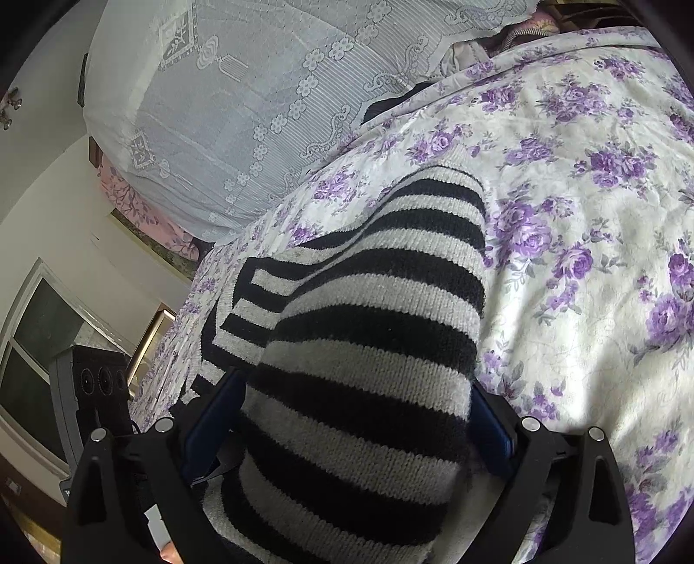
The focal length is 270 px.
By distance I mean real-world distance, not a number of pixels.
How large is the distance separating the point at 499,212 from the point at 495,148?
9.3 centimetres

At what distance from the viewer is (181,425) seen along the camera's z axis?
0.066 m

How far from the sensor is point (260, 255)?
1.492ft

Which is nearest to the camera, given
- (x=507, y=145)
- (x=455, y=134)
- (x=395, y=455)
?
(x=395, y=455)

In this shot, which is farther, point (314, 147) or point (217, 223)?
point (217, 223)

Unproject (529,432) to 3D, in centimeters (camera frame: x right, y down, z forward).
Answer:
(5.6, 4.2, 6.1)

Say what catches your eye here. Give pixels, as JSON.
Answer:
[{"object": "sweater", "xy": [369, 347]}, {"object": "window", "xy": [39, 347]}]

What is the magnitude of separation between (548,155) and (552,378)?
6.20 inches

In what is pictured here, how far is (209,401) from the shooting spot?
0.082 meters

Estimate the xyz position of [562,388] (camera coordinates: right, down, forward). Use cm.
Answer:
(7.5, 3.3, 6.8)

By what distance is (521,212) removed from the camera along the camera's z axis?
128mm

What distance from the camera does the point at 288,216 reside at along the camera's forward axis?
407 millimetres

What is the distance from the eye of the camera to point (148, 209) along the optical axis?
1.127 metres

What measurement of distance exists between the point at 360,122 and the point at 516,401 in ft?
1.814

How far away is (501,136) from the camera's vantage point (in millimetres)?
181

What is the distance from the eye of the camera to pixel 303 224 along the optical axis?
334 mm

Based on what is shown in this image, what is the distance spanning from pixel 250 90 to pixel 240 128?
11.0 cm

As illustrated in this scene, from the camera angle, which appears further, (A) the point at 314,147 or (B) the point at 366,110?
(A) the point at 314,147
